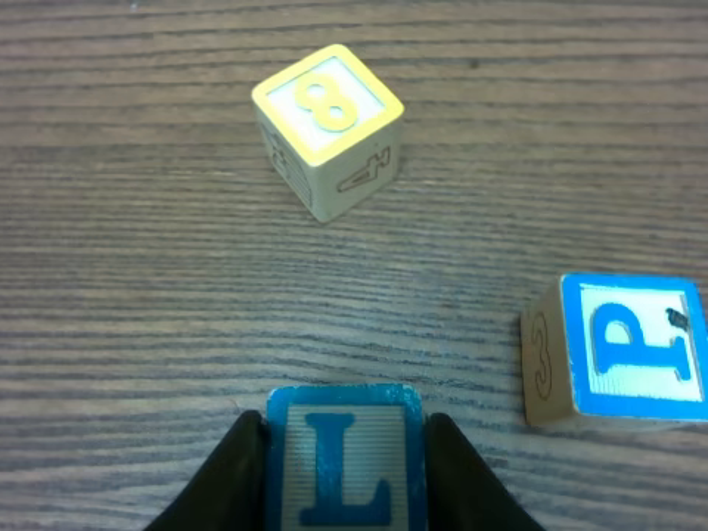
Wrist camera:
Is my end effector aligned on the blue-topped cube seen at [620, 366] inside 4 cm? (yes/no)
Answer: no
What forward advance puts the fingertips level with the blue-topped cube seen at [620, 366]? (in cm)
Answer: About 0.7 cm, forward only.
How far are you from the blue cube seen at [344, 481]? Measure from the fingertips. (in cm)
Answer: About 1.0 cm from the blue cube seen at [344, 481].
